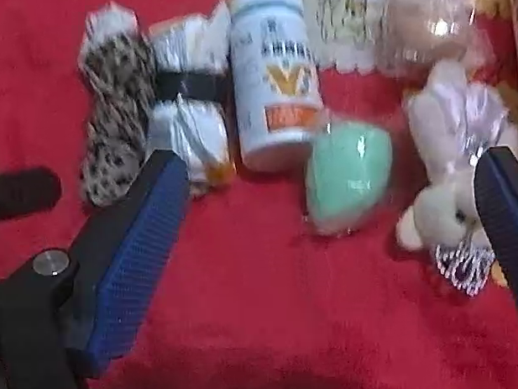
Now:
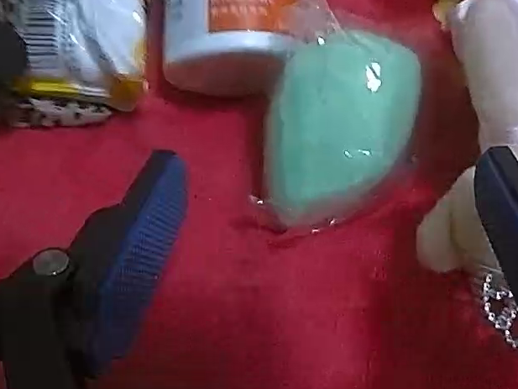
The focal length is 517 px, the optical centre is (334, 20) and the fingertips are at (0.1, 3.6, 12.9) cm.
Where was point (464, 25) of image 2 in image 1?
[409, 111]
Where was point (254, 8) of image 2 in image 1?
[292, 117]
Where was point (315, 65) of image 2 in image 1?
[328, 143]
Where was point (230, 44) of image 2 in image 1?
[281, 138]
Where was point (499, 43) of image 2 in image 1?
[429, 118]
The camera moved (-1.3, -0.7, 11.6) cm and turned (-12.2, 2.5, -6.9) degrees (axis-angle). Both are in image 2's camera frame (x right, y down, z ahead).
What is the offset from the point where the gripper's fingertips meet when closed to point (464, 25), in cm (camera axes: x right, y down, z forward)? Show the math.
In image 1: (409, 111)
Lens distortion: small
Corrected for the turn = (409, 111) rotated by (12.2, -2.5, 6.9) degrees = (380, 7)
Parallax in x = 380 − 464 = -84 px
Pixels from centre = 380 − 334 = 46 px
Depth = (focal length × move right − pixels from centre × move ahead) ÷ parallax = (517 × (-1.3) − 46 × 11.6) ÷ (-84) = (-672.1 − 533.6) ÷ (-84) = -1205.7 ÷ (-84) = 14.4 cm
Right of the camera = (x − centre x) × depth ÷ focal length = (464 − 334) × 14.4 ÷ 517 = 3.6 cm
Down from the camera = (y − centre y) × depth ÷ focal length = (25 − 20) × 14.4 ÷ 517 = 0.1 cm
From the fingertips = (right, down, depth) − fingertips = (3.6, 0.1, 14.4) − (0.1, 3.6, 12.9) = (3.5, -3.5, 1.5) cm
Between the fingers? no
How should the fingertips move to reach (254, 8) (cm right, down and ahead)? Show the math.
In image 1: (292, 117)
Lens distortion: too large to triangulate
Estimated depth ≈ 14.9 cm
Right of the camera = (x − centre x) × depth ÷ focal length = (254 − 334) × 14.9 ÷ 517 = -2.3 cm
Down from the camera = (y − centre y) × depth ÷ focal length = (8 − 20) × 14.9 ÷ 517 = -0.3 cm
From the fingertips = (right, down, depth) − fingertips = (-2.3, -0.3, 14.9) − (0.1, 3.6, 12.9) = (-2.4, -3.9, 2.0) cm
Between the fingers? no
